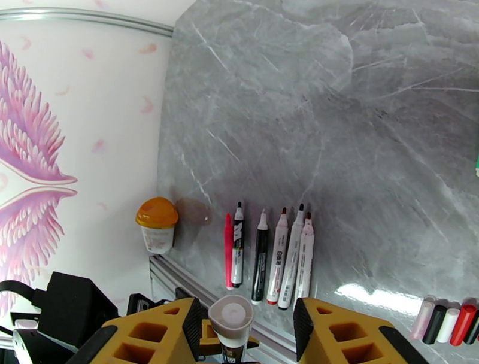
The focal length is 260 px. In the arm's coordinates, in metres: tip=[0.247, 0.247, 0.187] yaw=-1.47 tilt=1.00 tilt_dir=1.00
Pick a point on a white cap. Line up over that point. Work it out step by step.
White cap: at (230, 314)
Spot straight below the gripper: (395, 243)
Error right in the picture ≈ -0.007 m
Error up in the picture ≈ -0.003 m
Picture right, in the arm's axes = (cos(yaw), sin(yaw)) = (cos(-1.47), sin(-1.47)) = (0.101, -0.995)
Picture up, in the arm's axes = (-sin(yaw), cos(yaw)) = (0.995, 0.101)
Move = error right · picture right + error up · picture up = -0.007 · (0.101, -0.995) + (-0.003) · (0.995, 0.101) = (-0.004, 0.007) m
Target = tip + move = (0.247, 0.247) + (-0.004, 0.007) = (0.243, 0.254) m
Length of the move = √((-0.004)² + 0.007²) = 0.008 m
Lined up before moving (within 0.02 m)? 0.008 < 0.02, so yes
